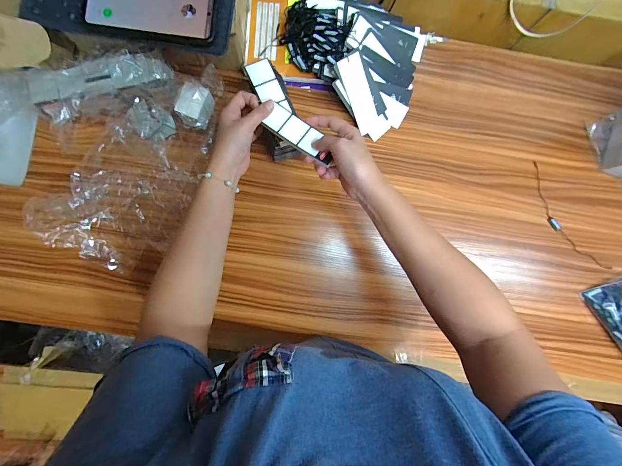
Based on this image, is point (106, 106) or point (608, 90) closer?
point (106, 106)

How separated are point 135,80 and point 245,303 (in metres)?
0.39

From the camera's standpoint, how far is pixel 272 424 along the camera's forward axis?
0.18 m

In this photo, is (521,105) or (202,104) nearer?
(202,104)

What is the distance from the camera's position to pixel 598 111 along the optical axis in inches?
20.83

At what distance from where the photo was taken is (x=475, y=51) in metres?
0.53

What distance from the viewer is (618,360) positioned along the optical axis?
1.698 feet

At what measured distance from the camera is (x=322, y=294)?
1.658 feet

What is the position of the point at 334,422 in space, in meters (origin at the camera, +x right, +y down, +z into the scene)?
(0.017, 0.138, 0.209)

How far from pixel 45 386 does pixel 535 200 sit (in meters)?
0.89

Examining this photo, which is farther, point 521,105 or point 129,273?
point 521,105

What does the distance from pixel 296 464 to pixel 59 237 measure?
0.45 meters

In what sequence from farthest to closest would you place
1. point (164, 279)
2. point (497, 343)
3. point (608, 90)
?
1. point (608, 90)
2. point (164, 279)
3. point (497, 343)

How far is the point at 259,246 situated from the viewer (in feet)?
1.65

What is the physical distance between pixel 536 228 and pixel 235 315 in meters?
0.55

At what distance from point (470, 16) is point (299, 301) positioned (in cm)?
59.1

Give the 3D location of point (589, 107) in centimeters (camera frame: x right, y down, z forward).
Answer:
(50.9, -23.0, 52.5)

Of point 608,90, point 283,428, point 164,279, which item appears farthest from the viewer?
point 608,90

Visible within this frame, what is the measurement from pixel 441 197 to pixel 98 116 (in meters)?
0.60

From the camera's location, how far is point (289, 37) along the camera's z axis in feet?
1.59

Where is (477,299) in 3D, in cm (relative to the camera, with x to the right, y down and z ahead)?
(17.2, 6.9, 29.8)

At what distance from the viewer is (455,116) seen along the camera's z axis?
1.783ft

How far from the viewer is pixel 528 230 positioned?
521 millimetres
